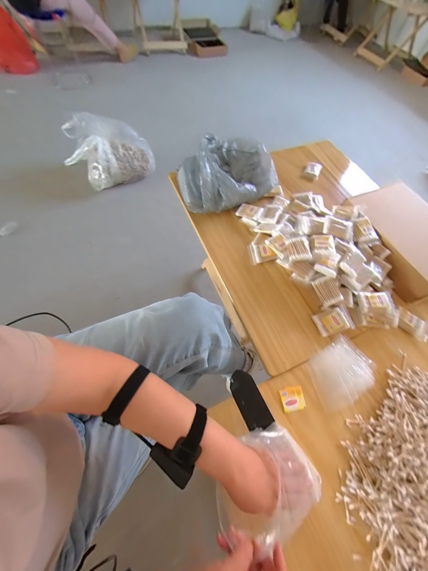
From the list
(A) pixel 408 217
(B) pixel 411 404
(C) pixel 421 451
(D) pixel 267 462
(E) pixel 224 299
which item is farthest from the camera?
(E) pixel 224 299

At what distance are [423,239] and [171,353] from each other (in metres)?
0.807

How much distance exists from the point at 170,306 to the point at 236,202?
0.434m

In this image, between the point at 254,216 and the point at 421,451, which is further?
the point at 254,216

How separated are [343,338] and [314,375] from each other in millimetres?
129

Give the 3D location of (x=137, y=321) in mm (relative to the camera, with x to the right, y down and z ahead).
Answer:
(-151, 72, 425)

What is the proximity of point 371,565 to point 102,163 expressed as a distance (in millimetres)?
1783

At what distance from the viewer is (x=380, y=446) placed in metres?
0.438

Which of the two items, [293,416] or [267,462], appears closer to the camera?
[267,462]

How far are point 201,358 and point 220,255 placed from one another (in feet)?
1.058

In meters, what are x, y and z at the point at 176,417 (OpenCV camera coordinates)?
(-0.052, 0.184, 0.301)

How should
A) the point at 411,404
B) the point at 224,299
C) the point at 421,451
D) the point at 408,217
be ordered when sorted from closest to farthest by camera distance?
the point at 421,451 < the point at 411,404 < the point at 408,217 < the point at 224,299

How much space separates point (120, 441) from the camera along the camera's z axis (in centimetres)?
38.6

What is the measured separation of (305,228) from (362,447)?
53.6 centimetres

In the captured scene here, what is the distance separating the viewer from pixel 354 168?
100.2 cm

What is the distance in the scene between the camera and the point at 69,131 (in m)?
1.228

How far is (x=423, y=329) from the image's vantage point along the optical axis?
564mm

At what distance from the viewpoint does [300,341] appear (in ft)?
1.812

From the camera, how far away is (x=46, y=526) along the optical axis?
0.282 m

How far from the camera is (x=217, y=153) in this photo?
27.66 inches

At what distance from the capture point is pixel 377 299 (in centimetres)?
56.1

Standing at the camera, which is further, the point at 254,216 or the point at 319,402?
the point at 254,216

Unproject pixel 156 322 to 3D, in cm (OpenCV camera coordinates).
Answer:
(-11.2, 7.3, 41.9)
